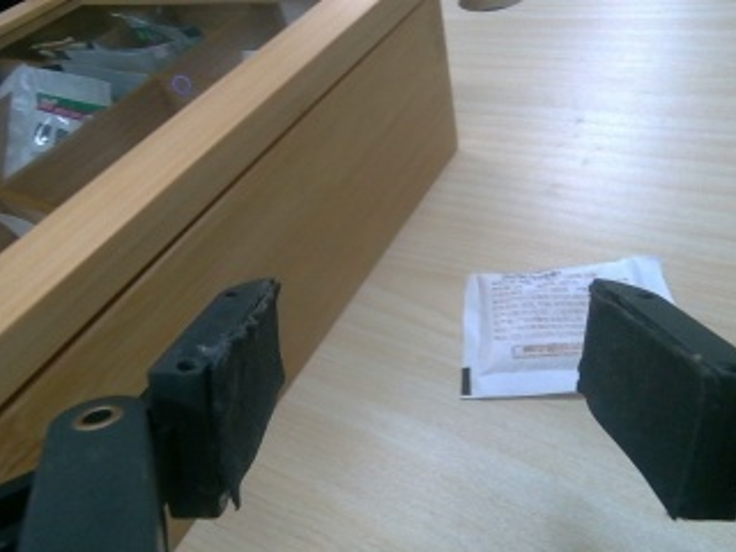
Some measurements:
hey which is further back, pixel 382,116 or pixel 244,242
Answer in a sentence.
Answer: Depth comparison of pixel 382,116 and pixel 244,242: the farther is pixel 382,116.
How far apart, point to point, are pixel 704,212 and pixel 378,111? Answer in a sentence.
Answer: Taking depth into account, pixel 704,212 and pixel 378,111 are 12.9 cm apart.
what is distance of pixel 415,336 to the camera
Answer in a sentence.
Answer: By my estimate, pixel 415,336 is 17.8 cm from the camera.
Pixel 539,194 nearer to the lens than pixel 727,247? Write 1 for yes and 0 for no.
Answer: 0
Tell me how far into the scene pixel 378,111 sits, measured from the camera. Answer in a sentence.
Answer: The camera sees pixel 378,111 at a depth of 17.7 cm.
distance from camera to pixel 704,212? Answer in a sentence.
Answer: From the viewpoint of this photo, pixel 704,212 is 18.4 cm away.
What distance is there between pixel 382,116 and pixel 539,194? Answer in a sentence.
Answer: The real-world distance between pixel 382,116 and pixel 539,194 is approximately 7.7 cm.
